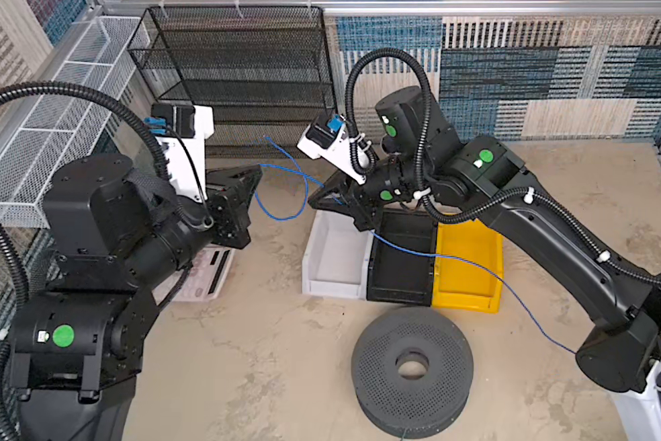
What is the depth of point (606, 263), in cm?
51.2
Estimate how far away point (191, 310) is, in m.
0.963
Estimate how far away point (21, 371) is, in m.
0.357
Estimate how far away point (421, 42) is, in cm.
107.4
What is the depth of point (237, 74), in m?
1.116
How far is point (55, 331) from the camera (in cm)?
36.0
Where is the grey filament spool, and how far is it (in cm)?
(395, 405), 78.4 cm
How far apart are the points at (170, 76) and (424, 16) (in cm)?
56.3
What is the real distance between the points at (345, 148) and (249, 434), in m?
0.520
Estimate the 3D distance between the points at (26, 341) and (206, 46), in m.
0.815
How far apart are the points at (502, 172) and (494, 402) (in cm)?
48.4
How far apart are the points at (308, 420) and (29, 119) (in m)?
0.618
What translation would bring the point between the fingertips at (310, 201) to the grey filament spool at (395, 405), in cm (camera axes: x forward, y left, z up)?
8.6, -11.5, -31.4
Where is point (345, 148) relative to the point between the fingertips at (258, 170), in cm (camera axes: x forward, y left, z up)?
2.3, -9.8, 2.8
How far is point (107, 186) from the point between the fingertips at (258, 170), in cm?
21.3
